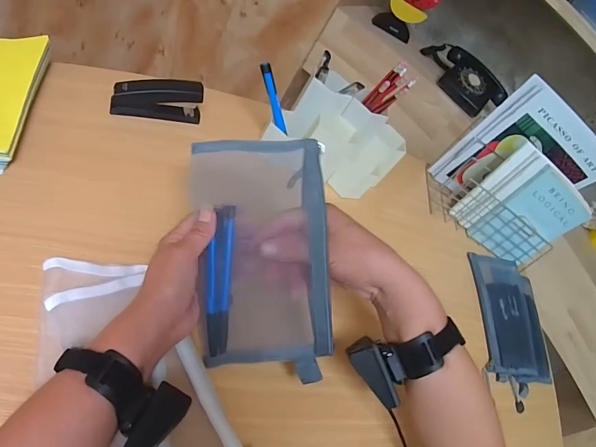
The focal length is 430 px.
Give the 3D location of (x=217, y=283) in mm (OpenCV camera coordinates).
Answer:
(-74, 55, 379)

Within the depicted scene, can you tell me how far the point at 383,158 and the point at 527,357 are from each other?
39.2 centimetres

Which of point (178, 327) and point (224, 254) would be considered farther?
point (224, 254)

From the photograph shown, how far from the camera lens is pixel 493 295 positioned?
0.646m

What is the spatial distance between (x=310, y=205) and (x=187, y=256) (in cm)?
11.4

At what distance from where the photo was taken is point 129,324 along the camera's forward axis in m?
0.301

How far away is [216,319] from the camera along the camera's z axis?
37.7 cm

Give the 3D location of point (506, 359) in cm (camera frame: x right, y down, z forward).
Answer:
(33.3, 18.9, 57.9)

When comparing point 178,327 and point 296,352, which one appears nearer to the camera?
point 178,327

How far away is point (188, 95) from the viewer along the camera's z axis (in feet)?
1.704

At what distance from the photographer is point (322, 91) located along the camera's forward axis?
0.531 metres

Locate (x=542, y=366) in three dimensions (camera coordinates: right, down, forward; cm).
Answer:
(43.8, 21.5, 61.8)

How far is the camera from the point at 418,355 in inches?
13.91

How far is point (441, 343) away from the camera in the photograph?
0.349 meters

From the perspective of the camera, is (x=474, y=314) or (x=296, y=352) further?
(x=474, y=314)

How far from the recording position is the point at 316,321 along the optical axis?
0.368m

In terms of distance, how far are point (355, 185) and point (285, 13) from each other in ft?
2.648

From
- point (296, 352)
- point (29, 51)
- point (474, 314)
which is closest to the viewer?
point (296, 352)

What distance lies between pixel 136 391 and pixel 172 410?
37 millimetres

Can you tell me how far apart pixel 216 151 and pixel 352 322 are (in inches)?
9.10

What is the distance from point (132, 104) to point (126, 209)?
0.149m

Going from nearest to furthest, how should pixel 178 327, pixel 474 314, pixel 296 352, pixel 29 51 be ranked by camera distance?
pixel 178 327, pixel 296 352, pixel 29 51, pixel 474 314

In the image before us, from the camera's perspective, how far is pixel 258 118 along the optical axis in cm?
60.7
